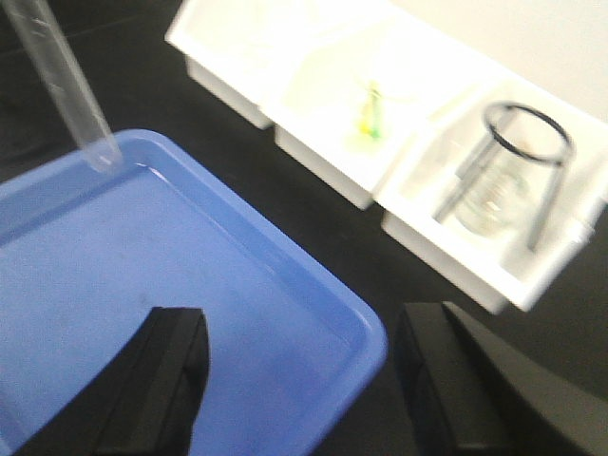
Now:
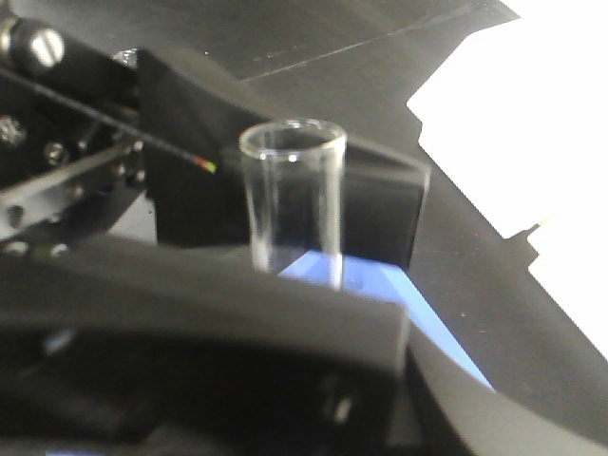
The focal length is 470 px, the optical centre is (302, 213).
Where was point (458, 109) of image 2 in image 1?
[237, 34]
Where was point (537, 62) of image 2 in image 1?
out of view
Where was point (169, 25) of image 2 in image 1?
out of view
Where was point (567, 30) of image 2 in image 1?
out of view
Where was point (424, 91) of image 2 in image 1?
[202, 16]
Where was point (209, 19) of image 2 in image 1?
out of view
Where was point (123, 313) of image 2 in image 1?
on the gripper
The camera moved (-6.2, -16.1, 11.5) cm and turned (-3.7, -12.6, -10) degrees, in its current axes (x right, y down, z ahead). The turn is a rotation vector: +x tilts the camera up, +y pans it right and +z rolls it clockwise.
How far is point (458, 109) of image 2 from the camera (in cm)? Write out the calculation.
Same point in image 1: (237, 34)
Lens distortion: small
With the camera's turn undone = (237, 34) rotated by (3.7, 12.6, 10) degrees = (376, -2)
Shift in y = -2 - 109 = -111 px
Pixels from centre = -2 - 213 = -215 px
Depth = (focal length * move down - pixels from centre * move ahead) / shift = (470 * (-16.1) - (-215) * 11.5) / (-111) = (-7567 - (-2472.5)) / (-111) = -5094.5 / (-111) = 45.9 cm
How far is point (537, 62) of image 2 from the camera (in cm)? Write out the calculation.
Same point in image 1: out of view, so can't triangulate
Depth ~ 48.5 cm
